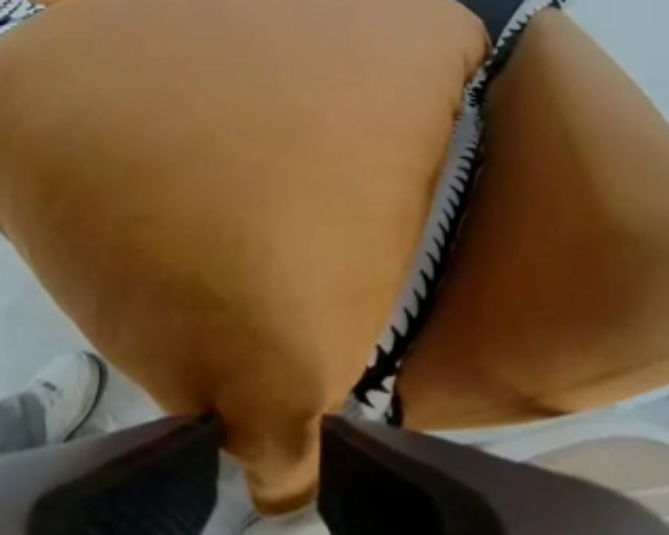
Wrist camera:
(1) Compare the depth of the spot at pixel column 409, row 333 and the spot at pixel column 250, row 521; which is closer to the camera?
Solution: spot at pixel column 409, row 333
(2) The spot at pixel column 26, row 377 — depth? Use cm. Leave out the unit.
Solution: 41.1
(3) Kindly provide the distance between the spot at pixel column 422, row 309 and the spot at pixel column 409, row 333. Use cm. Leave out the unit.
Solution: 2.1
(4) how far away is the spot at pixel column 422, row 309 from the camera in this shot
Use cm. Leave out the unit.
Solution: 25.3
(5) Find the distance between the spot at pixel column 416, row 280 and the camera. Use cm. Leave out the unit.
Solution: 25.7
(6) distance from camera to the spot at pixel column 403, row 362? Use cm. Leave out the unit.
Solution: 24.2
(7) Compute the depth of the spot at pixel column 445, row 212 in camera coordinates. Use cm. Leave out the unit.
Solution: 29.1
